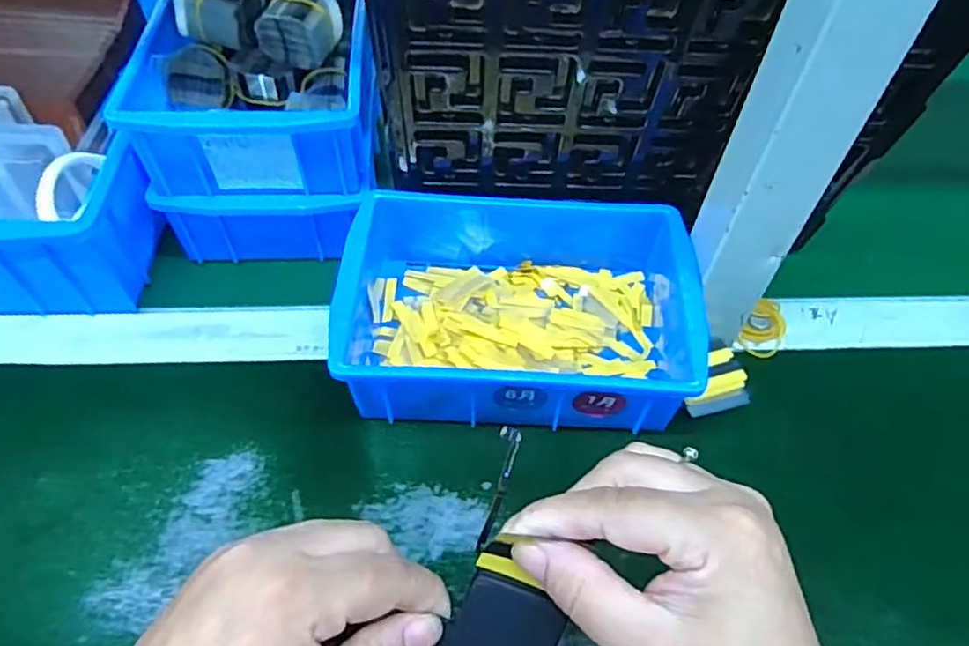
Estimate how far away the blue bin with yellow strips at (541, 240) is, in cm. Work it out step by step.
Edge pixels: (329, 307), (707, 329)
Actual size ≈ 23.2 cm
Apparent size = √((707 − 329)² + (329 − 307)²) = 379 px
Focal length ≈ 650 px
Distance = focal length × actual size / apparent size = 650 × 23.2 / 379 = 39.8 cm
